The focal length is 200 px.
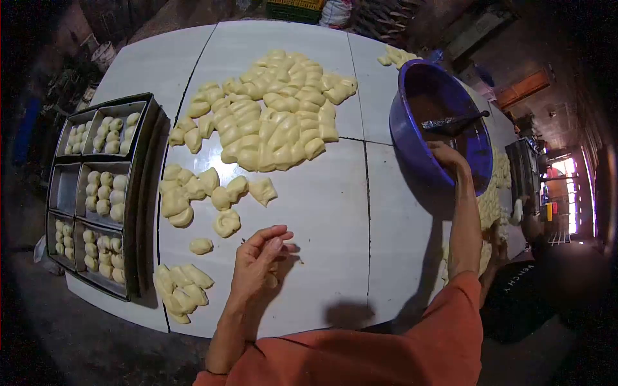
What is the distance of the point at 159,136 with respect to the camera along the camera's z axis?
352mm

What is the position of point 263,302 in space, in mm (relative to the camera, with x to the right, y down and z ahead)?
(-95, 227, 361)

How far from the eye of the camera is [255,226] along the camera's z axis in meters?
0.478

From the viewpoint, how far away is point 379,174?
1.603 ft

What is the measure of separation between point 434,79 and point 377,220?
1.875 feet

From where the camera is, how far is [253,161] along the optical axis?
0.410m

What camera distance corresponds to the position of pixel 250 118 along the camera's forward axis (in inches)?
16.61

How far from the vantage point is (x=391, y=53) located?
58.3 centimetres

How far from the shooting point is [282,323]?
374 mm

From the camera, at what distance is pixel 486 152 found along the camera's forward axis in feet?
1.481

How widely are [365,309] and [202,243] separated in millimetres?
407

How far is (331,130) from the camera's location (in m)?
0.469

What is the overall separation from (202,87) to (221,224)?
0.363 metres

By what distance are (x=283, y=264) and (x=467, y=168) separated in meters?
0.453

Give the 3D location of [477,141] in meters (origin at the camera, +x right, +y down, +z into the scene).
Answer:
(0.582, -0.184, 0.481)

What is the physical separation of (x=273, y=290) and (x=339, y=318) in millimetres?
176

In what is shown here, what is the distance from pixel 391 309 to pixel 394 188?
0.328 m

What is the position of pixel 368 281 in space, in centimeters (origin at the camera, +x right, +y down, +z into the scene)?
(14.4, 21.3, 43.4)
